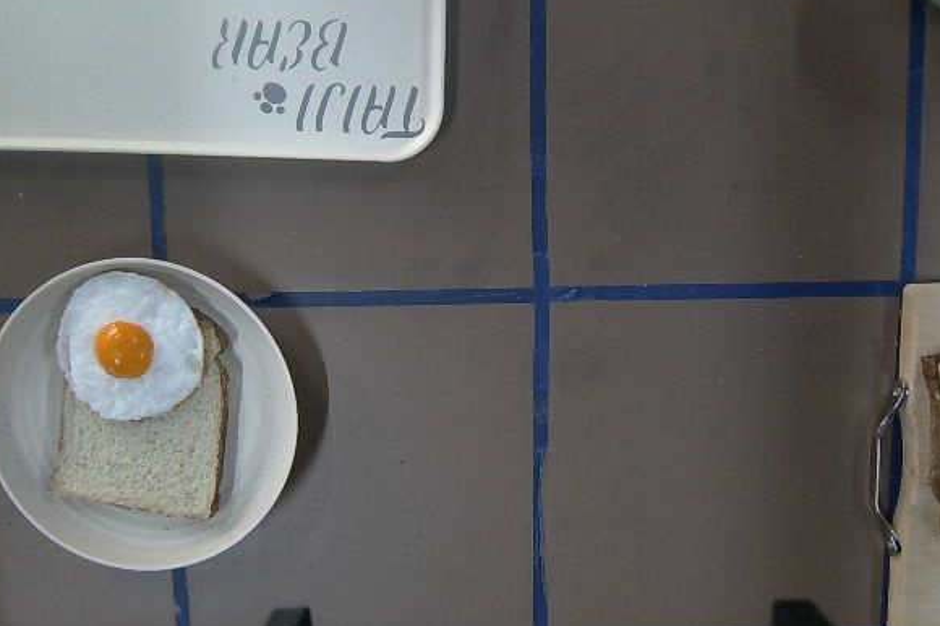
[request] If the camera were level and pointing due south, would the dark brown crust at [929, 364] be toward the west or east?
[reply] West.
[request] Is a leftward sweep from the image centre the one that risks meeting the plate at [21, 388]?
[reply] Yes.
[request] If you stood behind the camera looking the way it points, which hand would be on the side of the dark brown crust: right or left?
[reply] Right.
